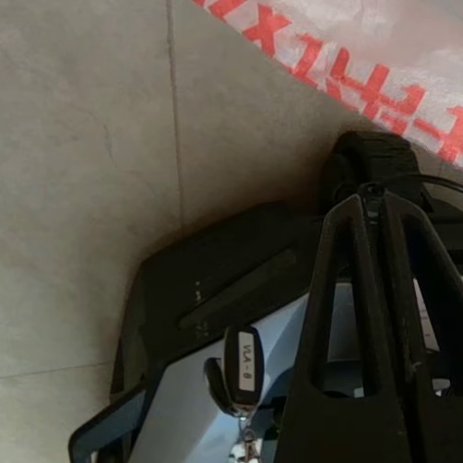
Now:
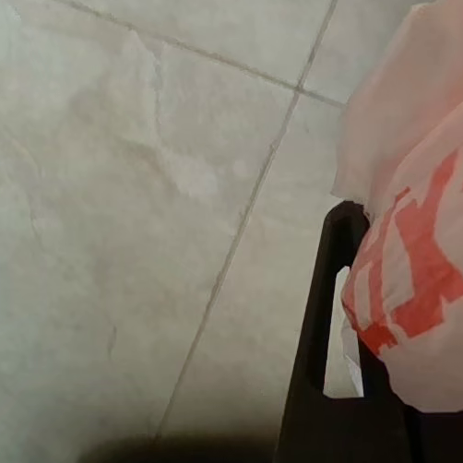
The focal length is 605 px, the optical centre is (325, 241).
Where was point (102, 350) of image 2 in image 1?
[104, 152]
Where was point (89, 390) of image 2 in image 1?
[110, 199]
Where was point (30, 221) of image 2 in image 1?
out of view
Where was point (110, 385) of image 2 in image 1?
[124, 187]
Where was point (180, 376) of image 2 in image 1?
[178, 156]
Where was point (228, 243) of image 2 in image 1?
[163, 2]
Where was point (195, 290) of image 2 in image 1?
[156, 60]
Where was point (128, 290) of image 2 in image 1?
[101, 82]
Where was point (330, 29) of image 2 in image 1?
out of view
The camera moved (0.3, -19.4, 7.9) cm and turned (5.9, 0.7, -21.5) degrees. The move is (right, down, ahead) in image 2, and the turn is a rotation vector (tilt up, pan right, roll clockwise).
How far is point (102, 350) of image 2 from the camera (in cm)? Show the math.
Same point in image 1: (104, 152)
Lens distortion: small
With the camera's turn undone = (104, 152) rotated by (-5.9, -0.7, 21.5) degrees = (135, 138)
Disparity in y = 138 - 350 = -212 px
Pixels from centre = 138 - 241 = -103 px
Depth = (focal length · move down - pixels from centre · move ahead) / disparity = (605 · (-19.4) - (-103) · 7.9) / (-212) = (-11737 - (-813.7)) / (-212) = -10923.3 / (-212) = 51.5 cm
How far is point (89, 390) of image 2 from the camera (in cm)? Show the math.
Same point in image 1: (110, 199)
Lens distortion: small
With the camera's turn undone = (110, 199) rotated by (-5.9, -0.7, 21.5) degrees = (122, 183)
Disparity in y = 183 - 390 = -207 px
Pixels from centre = 183 - 241 = -58 px
Depth = (focal length · move down - pixels from centre · move ahead) / disparity = (605 · (-19.4) - (-58) · 7.9) / (-207) = (-11737 - (-458.2)) / (-207) = -11278.8 / (-207) = 54.5 cm
